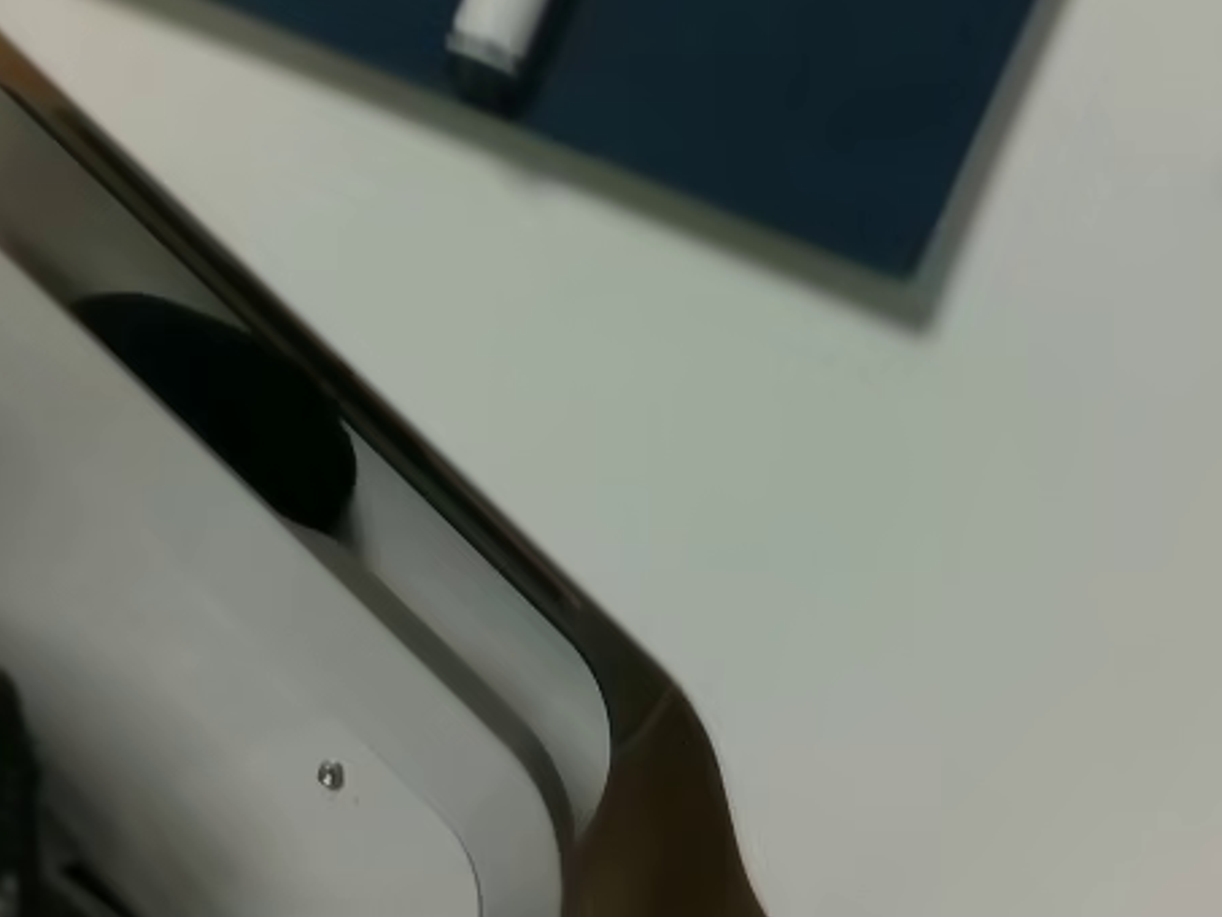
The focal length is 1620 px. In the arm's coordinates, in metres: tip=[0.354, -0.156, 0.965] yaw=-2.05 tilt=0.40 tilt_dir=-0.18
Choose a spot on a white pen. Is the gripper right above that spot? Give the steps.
White pen: pixel (503, 31)
Spot straight below the gripper: (743, 499)
Offset right in the image ≈ -0.046 m
Offset up in the image ≈ 0.095 m
Image right, in the arm's axes = (cos(yaw), sin(yaw)) = (cos(-2.05), sin(-2.05)) = (-0.461, -0.887)
Image up, in the arm's axes = (-sin(yaw), cos(yaw)) = (0.887, -0.461)
Move = offset right · image right + offset up · image up = -0.046 · (-0.461, -0.887) + 0.095 · (0.887, -0.461) = (0.105, -0.003) m
Target = tip + move = (0.354, -0.156) + (0.105, -0.003) = (0.459, -0.159) m
Distance to move = √(0.105² + (-0.003)²) = 0.105 m
Lined up (within 0.02 m)? 0.105 ≥ 0.02, so no
